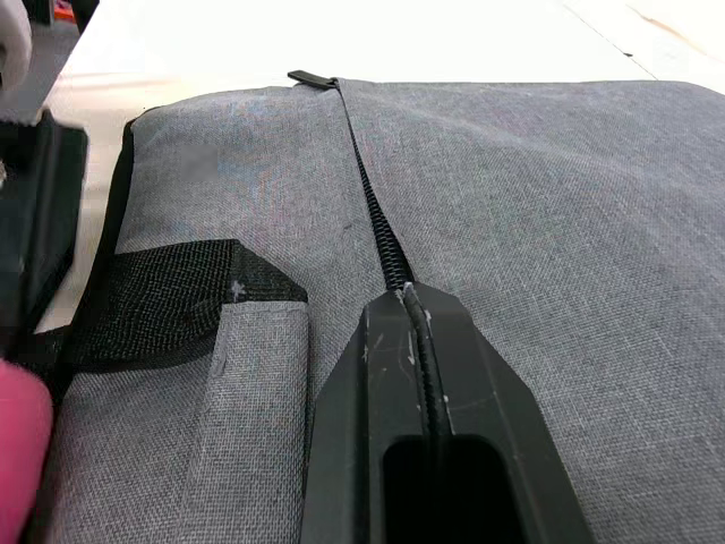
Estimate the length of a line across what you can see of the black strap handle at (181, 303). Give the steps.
Actual size ≈ 5.0 cm
Edge pixels: (79, 321), (296, 284)
Size in pixels = √((296 − 79)² + (321 − 284)²) = 220 px
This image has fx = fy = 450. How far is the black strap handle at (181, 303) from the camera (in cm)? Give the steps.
Depth = focal length × actual size ÷ size in pixels = 450 × 5.0 ÷ 220 = 10.2 cm
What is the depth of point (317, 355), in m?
0.09
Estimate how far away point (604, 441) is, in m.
0.07
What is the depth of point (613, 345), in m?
0.09
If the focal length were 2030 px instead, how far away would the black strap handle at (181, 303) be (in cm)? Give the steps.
Depth = focal length × actual size ÷ size in pixels = 2030 × 5.0 ÷ 220 = 46.1 cm
